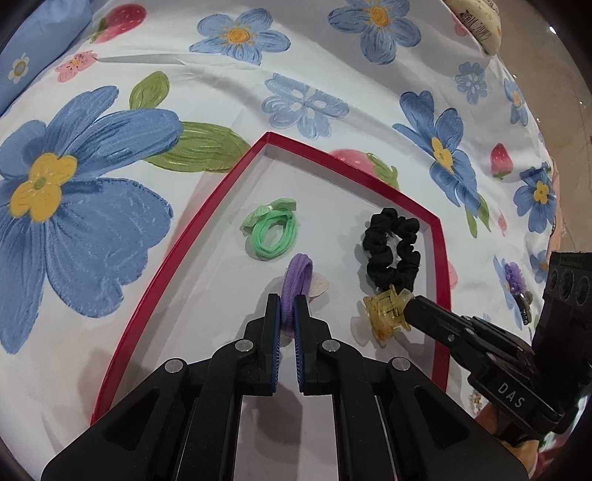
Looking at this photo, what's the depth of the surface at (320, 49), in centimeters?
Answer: 26cm.
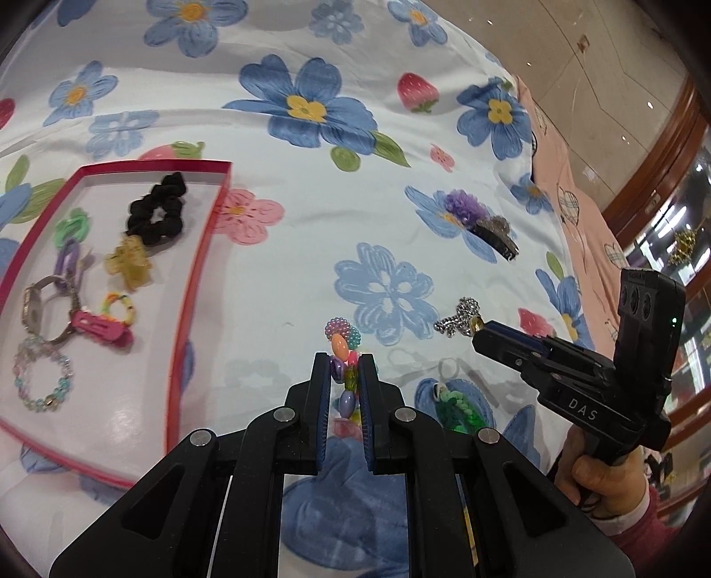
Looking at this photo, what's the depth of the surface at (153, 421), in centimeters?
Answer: 13cm.
